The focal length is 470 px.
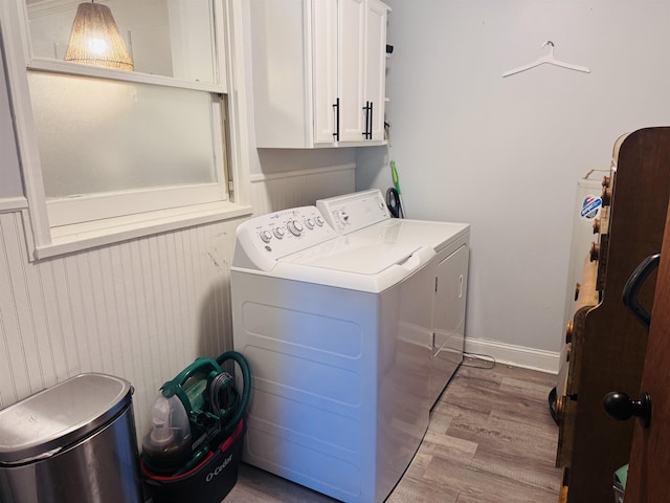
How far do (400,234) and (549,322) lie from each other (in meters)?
1.09

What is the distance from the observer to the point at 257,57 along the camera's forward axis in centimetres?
211

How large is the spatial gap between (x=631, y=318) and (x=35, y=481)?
153 cm

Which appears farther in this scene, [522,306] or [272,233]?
[522,306]

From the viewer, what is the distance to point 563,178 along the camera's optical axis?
253 cm

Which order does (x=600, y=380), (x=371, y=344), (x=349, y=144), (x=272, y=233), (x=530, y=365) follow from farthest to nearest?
(x=530, y=365), (x=349, y=144), (x=272, y=233), (x=371, y=344), (x=600, y=380)

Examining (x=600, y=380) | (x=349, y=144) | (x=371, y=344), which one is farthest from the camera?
(x=349, y=144)

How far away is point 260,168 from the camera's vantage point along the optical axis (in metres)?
2.23

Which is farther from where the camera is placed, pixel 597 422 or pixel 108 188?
pixel 108 188

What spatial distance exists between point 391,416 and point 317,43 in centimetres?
156

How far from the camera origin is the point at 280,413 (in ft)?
6.00

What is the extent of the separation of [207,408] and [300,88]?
1.38m

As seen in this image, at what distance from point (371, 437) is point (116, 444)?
2.67 feet

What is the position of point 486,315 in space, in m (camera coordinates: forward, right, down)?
(2.86, 0.93, 0.39)

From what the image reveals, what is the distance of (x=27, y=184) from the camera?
1.33 m

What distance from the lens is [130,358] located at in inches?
66.2

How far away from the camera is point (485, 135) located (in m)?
2.66

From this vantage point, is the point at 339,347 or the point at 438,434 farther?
the point at 438,434

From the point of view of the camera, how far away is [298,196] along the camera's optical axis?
8.37 ft

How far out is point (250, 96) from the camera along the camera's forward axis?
2.13 m

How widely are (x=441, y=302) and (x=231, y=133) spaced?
1.26 meters

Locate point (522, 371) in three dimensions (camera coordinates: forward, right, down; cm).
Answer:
(275, 110, 70)

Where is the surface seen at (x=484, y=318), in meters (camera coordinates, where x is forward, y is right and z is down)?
(2.87, 0.92, 0.41)
